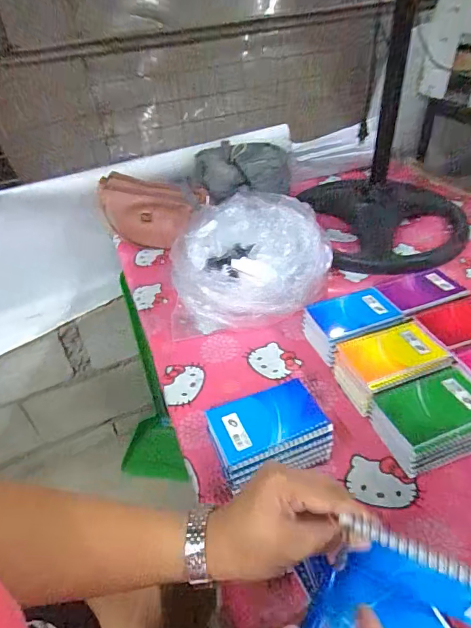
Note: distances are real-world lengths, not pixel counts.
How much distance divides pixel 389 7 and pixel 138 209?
647mm

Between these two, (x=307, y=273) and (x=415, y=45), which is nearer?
(x=307, y=273)

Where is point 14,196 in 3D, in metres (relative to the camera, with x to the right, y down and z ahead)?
(-0.461, -0.246, 0.894)

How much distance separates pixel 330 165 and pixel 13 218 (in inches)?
30.88

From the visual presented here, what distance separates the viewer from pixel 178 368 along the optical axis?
67.8 cm

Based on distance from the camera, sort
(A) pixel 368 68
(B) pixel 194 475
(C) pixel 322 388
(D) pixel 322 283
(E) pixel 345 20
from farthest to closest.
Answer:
(A) pixel 368 68 > (E) pixel 345 20 > (D) pixel 322 283 > (C) pixel 322 388 > (B) pixel 194 475

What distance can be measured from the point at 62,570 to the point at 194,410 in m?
0.322

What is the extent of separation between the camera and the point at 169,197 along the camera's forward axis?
85.6cm

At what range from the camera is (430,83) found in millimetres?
1098

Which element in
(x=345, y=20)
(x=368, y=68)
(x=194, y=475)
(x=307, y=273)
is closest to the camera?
(x=194, y=475)

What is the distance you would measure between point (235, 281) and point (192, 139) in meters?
0.544

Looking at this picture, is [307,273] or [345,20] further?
[345,20]

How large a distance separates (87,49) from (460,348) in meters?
0.831

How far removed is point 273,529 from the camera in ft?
1.001

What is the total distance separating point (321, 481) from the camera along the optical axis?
323 mm

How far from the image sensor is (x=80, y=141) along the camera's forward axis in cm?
104.6

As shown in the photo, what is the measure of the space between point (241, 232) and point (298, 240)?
0.108m

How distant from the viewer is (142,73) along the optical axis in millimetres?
953

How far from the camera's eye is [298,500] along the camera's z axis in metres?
0.309

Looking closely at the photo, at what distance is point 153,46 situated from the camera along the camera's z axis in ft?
2.833

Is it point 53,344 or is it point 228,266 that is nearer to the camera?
point 228,266

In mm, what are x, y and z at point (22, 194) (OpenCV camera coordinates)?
(-446, -249, 895)

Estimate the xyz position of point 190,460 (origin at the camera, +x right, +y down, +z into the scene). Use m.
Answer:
(-0.060, 0.193, 0.566)
